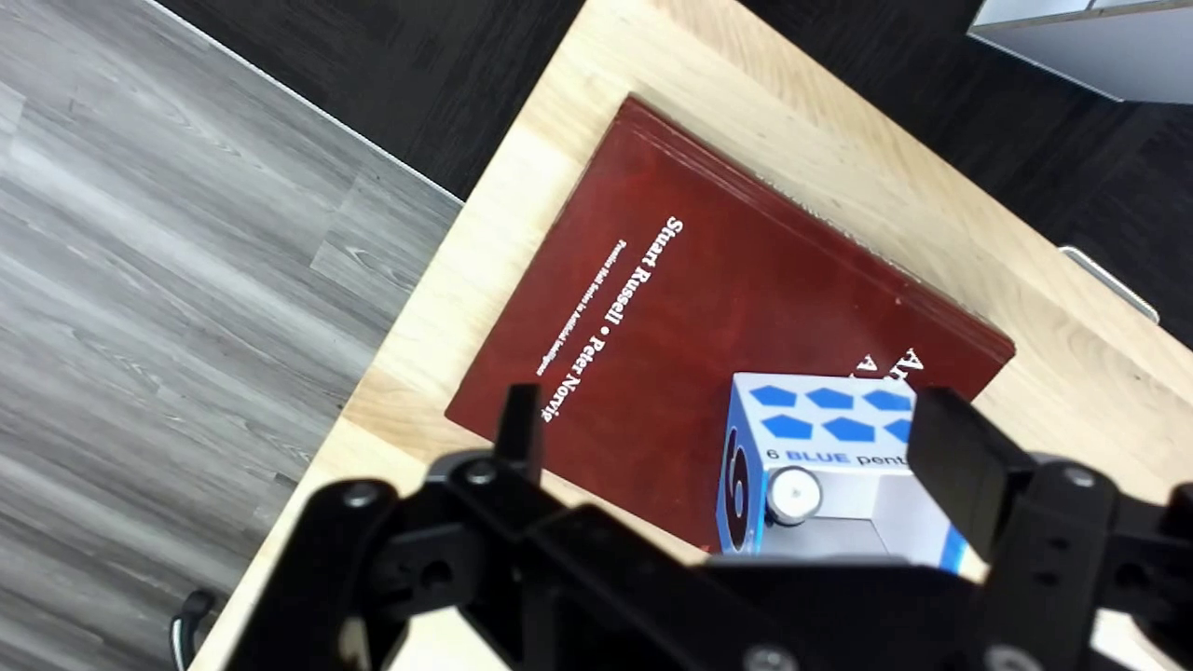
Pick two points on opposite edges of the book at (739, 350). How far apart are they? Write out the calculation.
Real size ≈ 19.3 cm
Edges: (636, 513), (823, 221)
Size in the image = √((823 - 636)² + (513 - 221)²) = 347 px
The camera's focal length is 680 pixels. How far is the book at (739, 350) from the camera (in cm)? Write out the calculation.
Depth = focal length · real size / size in the image = 680 · 19.3 / 347 = 37.8 cm
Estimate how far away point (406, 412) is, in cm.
42.2
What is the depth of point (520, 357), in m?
0.367
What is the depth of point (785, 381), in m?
0.360
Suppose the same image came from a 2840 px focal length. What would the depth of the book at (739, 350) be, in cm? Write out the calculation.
Depth = focal length · real size / size in the image = 2840 · 19.3 / 347 = 158.0 cm
